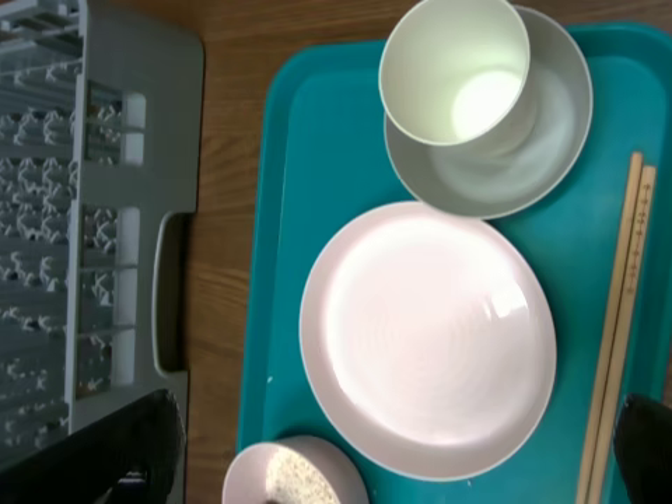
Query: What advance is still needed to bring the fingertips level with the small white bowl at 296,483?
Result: About 7.1 in.
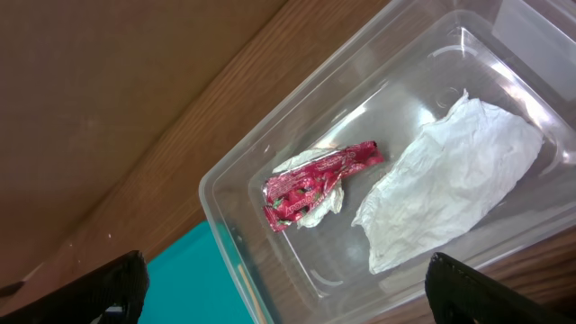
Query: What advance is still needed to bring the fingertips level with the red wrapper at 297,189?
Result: About 8.0 in.
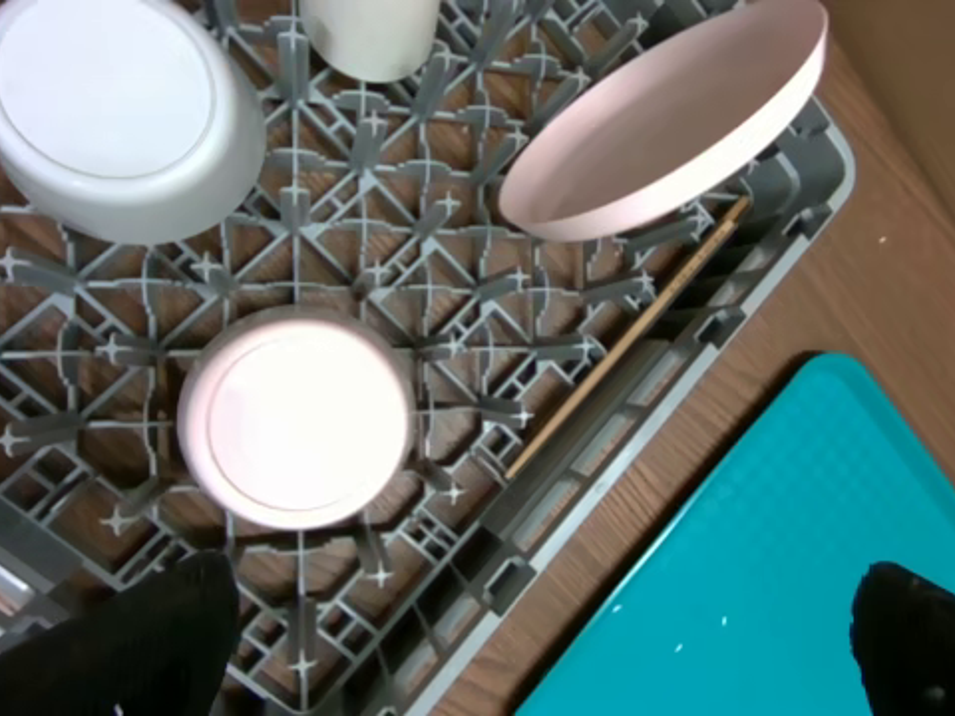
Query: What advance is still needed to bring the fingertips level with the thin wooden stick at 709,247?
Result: About 14.7 in.
